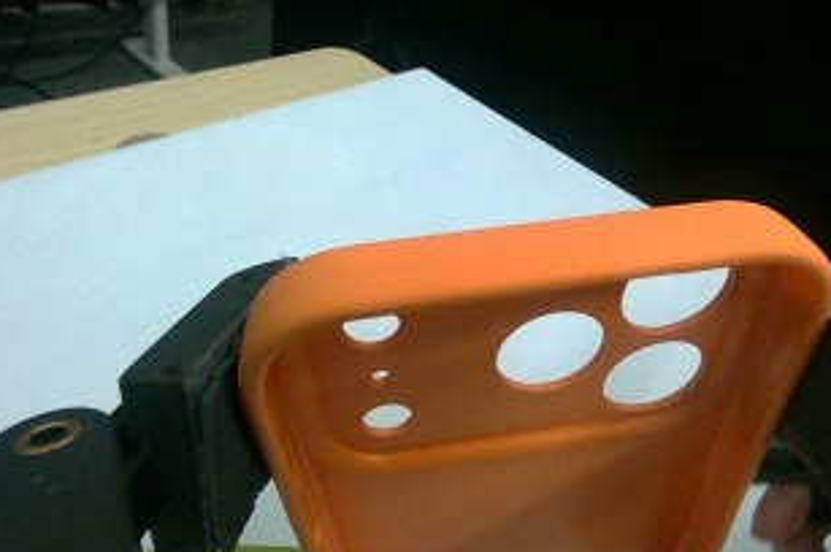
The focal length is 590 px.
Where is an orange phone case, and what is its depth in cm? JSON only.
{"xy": [472, 466], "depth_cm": 9.2}
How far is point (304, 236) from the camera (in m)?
0.332
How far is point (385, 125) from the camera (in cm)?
44.0
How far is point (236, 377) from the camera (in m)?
0.070
